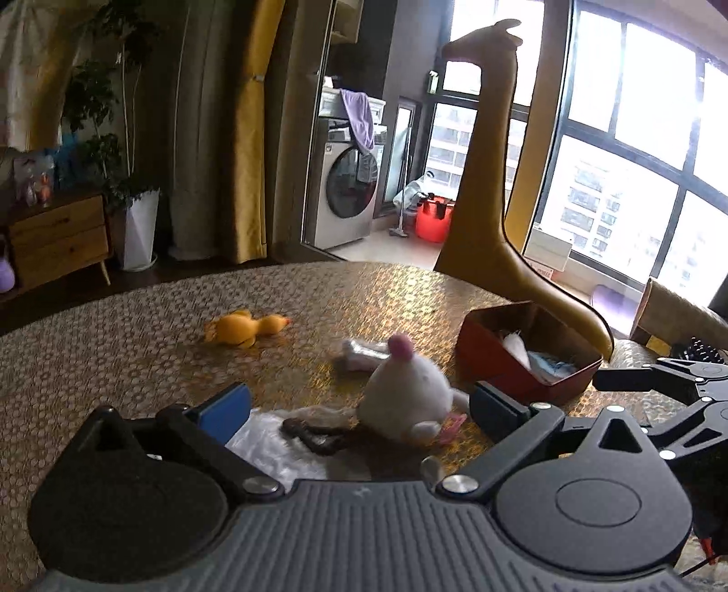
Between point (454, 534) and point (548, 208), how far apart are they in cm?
274.5

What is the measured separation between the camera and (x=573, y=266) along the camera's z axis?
2191 mm

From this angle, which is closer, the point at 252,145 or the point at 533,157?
the point at 533,157

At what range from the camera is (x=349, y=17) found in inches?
69.91

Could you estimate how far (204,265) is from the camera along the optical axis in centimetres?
164.0

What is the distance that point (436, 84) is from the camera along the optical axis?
2359 mm

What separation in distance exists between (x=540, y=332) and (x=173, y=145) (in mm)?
1696

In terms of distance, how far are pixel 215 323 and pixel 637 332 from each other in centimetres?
102.4

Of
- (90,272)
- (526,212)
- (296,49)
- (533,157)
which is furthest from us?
(90,272)

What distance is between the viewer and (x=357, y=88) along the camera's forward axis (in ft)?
6.68

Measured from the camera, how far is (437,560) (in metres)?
0.04

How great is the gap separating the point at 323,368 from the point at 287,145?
4.618 ft

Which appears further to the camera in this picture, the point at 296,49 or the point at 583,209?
the point at 583,209

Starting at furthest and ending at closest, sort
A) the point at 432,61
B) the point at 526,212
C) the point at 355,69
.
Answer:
the point at 432,61, the point at 355,69, the point at 526,212

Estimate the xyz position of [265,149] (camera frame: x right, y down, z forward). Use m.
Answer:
(-0.468, -0.753, 1.511)

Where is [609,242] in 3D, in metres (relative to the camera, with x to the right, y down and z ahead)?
(1.887, -0.455, 2.041)

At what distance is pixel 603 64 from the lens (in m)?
1.52

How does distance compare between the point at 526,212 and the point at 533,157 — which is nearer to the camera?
the point at 533,157

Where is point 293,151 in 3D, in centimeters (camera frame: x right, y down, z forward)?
(-33.2, -73.9, 153.2)

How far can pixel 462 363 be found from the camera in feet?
1.58

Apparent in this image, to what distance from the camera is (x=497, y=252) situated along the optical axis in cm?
92.6

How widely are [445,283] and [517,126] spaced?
2.13m

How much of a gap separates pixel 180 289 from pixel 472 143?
33.40 inches
